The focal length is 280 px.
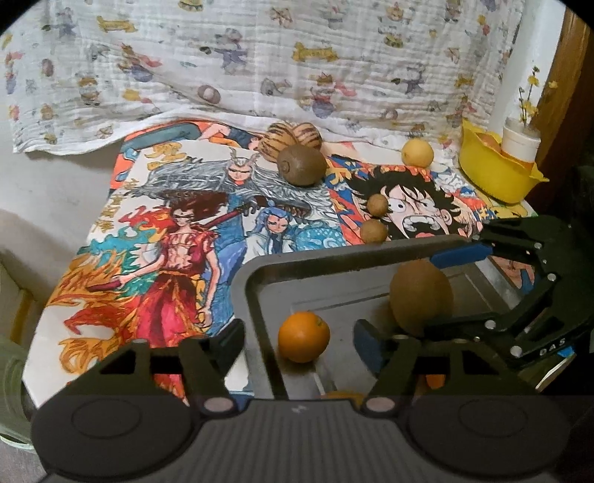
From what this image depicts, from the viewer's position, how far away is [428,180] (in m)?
0.406

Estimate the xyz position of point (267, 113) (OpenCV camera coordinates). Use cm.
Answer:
(-5.0, -22.4, 38.7)

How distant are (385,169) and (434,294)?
0.272 metres

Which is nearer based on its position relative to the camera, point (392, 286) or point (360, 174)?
point (392, 286)

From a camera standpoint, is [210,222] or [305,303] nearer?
[305,303]

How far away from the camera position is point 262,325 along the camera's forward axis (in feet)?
0.641

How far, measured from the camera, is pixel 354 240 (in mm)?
283

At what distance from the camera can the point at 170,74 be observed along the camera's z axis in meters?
0.310

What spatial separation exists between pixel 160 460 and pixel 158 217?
241 mm

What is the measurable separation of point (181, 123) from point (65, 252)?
0.497 metres

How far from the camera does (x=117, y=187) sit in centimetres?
26.7

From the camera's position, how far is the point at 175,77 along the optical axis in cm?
31.6

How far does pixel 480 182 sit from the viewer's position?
1.443ft

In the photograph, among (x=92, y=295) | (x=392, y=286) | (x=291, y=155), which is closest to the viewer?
(x=92, y=295)

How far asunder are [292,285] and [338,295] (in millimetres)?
39

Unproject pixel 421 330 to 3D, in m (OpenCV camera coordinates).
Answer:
(0.092, 0.055, 0.188)

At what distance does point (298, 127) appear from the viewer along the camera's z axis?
0.361 metres
